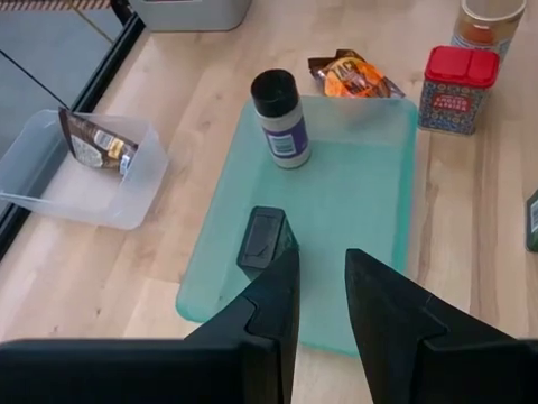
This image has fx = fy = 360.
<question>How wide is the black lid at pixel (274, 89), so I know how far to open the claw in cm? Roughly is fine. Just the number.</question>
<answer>4</answer>
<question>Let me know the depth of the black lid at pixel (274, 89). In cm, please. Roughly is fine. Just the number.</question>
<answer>34</answer>
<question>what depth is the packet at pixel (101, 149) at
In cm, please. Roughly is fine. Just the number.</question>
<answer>45</answer>
